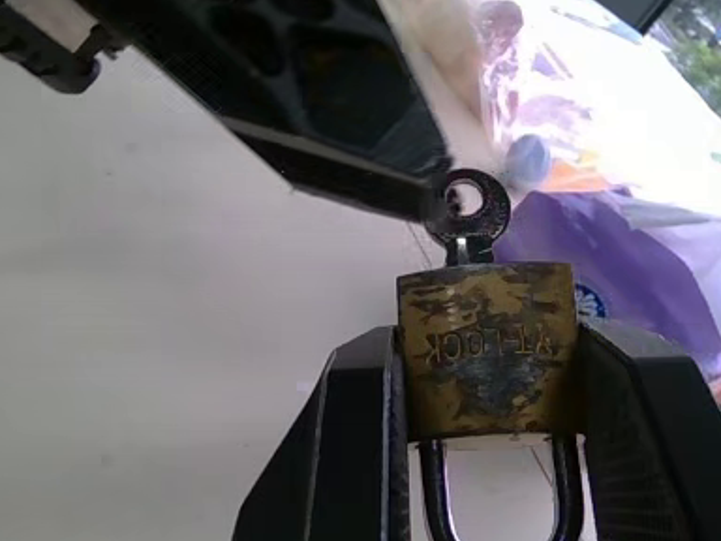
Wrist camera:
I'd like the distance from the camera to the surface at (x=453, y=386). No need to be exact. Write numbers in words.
Nine centimetres.
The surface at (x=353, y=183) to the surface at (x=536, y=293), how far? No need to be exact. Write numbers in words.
Three centimetres.
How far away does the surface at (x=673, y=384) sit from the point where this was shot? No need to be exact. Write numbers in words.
Seven centimetres.
